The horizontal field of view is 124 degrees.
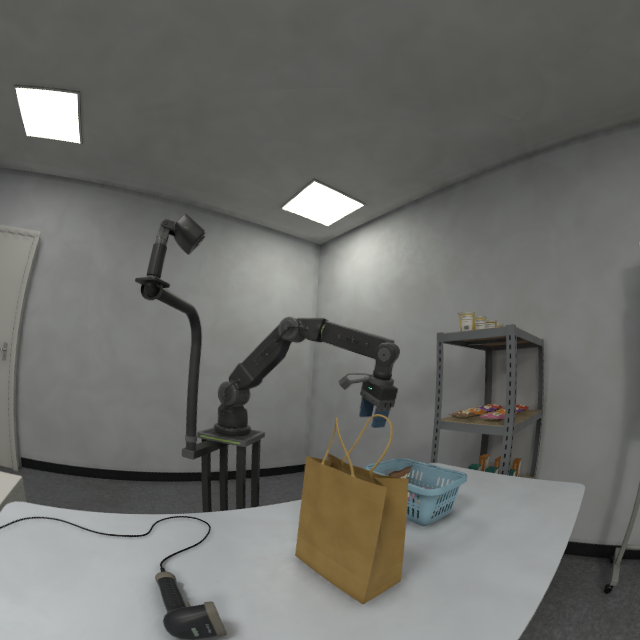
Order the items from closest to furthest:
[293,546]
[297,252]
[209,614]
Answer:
[209,614] < [293,546] < [297,252]

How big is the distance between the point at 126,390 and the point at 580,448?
3.331m

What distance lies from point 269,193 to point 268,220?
1.715 ft

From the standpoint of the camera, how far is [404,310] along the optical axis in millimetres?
2387

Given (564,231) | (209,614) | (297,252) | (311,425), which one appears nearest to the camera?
(209,614)

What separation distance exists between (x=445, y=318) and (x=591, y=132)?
1.840 metres

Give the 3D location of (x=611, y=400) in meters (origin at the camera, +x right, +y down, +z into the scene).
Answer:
(1.613, 0.446, 1.018)

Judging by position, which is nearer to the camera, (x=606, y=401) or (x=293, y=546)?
(x=293, y=546)

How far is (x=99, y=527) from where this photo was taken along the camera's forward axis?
0.396 meters

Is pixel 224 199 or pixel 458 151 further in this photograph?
pixel 224 199

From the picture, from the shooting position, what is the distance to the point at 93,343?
2001mm

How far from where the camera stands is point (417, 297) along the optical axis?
229.7 cm

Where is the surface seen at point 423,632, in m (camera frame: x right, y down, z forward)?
(0.150, 0.452, 0.233)

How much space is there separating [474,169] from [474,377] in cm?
157.3

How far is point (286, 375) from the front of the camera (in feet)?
10.101

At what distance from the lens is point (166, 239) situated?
1.858 ft

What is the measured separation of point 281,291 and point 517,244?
91.71 inches

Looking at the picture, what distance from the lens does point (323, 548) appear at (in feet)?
1.385

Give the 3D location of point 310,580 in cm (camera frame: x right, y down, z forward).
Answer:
(-1.7, 47.1, 38.7)

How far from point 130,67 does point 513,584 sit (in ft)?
8.257

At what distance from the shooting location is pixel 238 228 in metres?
2.940

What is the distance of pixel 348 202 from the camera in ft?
8.412

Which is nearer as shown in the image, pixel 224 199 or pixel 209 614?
pixel 209 614
